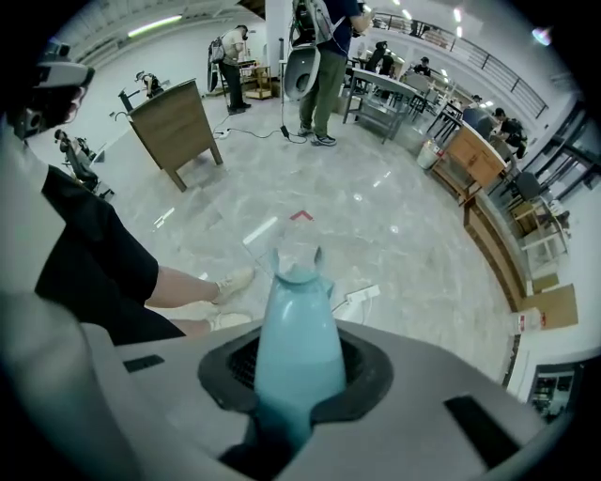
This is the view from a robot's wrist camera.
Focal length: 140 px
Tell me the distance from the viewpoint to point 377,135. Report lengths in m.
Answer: 1.516 meters
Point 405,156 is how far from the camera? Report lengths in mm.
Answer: 1352 millimeters
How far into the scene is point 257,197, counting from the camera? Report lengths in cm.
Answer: 96.5 centimeters
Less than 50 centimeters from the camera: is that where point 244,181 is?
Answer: no
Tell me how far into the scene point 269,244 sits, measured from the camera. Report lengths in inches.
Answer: 32.4 inches
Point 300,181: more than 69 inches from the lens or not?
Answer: no
